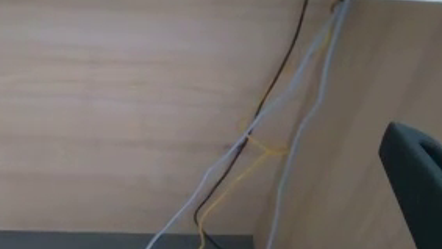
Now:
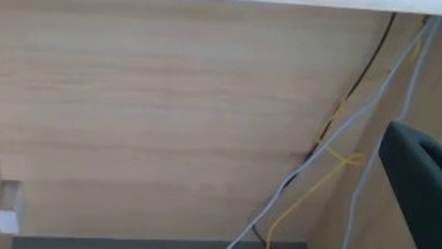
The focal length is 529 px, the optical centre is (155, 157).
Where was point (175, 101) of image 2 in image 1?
[99, 91]
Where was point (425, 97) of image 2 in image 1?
[338, 86]
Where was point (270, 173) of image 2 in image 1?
[205, 164]
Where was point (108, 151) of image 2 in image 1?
[39, 142]
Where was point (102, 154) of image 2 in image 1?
[33, 145]
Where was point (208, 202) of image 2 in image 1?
[147, 194]
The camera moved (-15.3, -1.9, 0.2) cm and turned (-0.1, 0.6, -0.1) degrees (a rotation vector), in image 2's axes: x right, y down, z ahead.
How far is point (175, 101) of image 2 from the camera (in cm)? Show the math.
Same point in image 1: (99, 91)
Lens distortion: small
Corrected for the turn = (99, 91) rotated by (0.1, -0.6, 0.1) degrees = (93, 90)
Disparity in x = 93 − 175 = -82 px
Pixels from centre = 93 − 155 = -62 px
Depth = (focal length × move right − pixels from centre × move ahead) ÷ disparity = (529 × (-15.3) − (-62) × 0.2) ÷ (-82) = (-8093.7 − (-12.4)) ÷ (-82) = -8081.3 ÷ (-82) = 98.6 cm
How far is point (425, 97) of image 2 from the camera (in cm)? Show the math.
Same point in image 1: (338, 86)
Lens distortion: small
Corrected for the turn = (338, 86) rotated by (0.1, -0.6, 0.1) degrees = (332, 86)
Disparity in x = 332 − 425 = -93 px
Pixels from centre = 332 − 155 = 177 px
Depth = (focal length × move right − pixels from centre × move ahead) ÷ disparity = (529 × (-15.3) − 177 × 0.2) ÷ (-93) = (-8093.7 − 35.4) ÷ (-93) = -8129.1 ÷ (-93) = 87.4 cm
